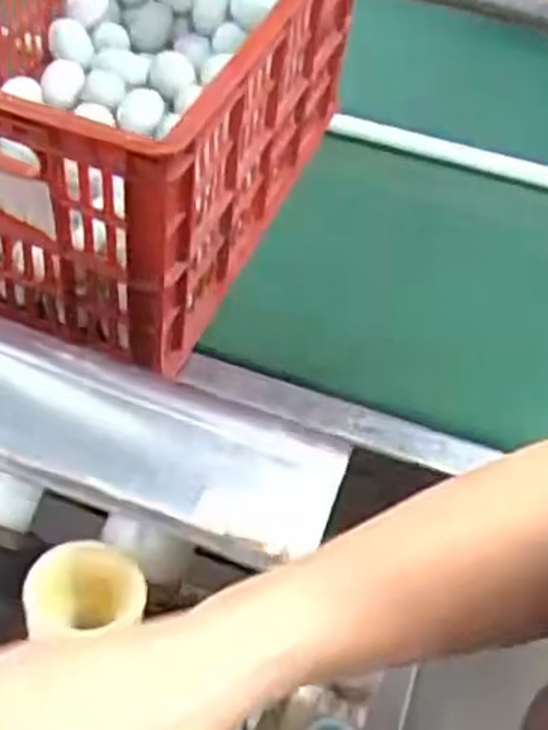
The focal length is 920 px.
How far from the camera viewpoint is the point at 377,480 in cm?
77.0

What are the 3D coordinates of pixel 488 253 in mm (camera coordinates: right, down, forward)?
(217, -113, 952)

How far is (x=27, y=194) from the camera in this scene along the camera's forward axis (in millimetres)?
652

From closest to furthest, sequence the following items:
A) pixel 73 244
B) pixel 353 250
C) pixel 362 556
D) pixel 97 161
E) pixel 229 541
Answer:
pixel 362 556
pixel 229 541
pixel 97 161
pixel 73 244
pixel 353 250

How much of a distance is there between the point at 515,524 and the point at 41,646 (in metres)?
0.20

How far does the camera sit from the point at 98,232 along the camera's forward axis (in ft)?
2.13

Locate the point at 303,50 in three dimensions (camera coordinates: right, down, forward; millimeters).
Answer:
(27, -295, 862)

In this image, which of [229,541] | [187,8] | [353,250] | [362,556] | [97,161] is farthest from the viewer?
[187,8]

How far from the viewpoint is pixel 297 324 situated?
2.682 ft

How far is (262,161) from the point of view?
807 mm

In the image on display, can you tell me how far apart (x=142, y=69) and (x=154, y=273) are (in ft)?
1.21

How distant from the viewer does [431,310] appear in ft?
2.94

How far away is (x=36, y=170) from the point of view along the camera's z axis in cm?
63.3

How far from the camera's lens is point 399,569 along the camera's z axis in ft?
1.19

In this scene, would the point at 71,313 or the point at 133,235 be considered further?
the point at 71,313

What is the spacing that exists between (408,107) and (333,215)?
43.1cm

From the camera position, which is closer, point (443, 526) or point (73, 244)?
point (443, 526)

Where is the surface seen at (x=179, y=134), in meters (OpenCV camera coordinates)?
(-0.056, -0.138, 0.544)

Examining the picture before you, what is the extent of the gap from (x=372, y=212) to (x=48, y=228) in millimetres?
375

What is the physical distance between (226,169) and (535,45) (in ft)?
2.14

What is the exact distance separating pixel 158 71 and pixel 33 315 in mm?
333

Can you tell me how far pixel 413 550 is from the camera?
36.9 centimetres

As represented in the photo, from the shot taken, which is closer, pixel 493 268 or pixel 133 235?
pixel 133 235
